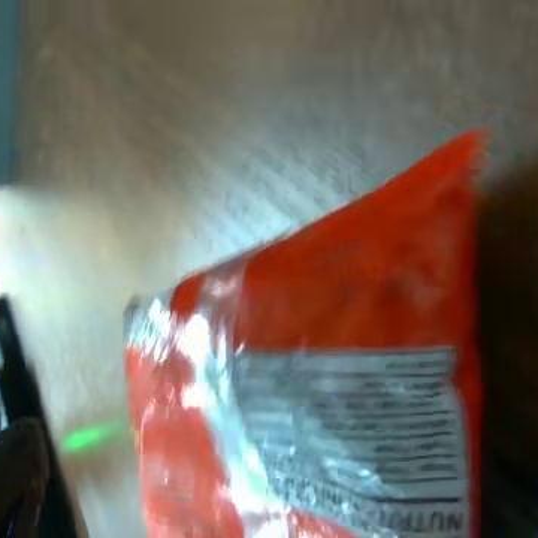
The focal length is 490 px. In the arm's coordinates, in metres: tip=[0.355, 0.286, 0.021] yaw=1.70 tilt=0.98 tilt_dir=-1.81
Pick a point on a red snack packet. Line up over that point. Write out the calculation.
Red snack packet: at (304, 374)
Where the gripper would land: (354, 405)
Gap right in the picture: about 0.019 m (as if seen from straight overhead; perspective puts the point's pixel left of the landing spot)
Gap up in the picture: about 0.020 m
Picture right, in the arm's axes = (cos(yaw), sin(yaw)) = (cos(1.70), sin(1.70)) = (-0.129, 0.992)
Picture up, in the arm's axes = (-sin(yaw), cos(yaw)) = (-0.992, -0.129)
Move = gap right * picture right + gap up * picture up = 0.019 * (-0.129, 0.992) + 0.020 * (-0.992, -0.129) = (-0.022, 0.016) m
New position = tip + move = (0.355, 0.286) + (-0.022, 0.016) = (0.333, 0.302) m
Length of the move = sqrt((-0.022)^2 + 0.016^2) = 0.027 m
Lined up before the move (within 0.02 m)? 0.027 >= 0.02, so no
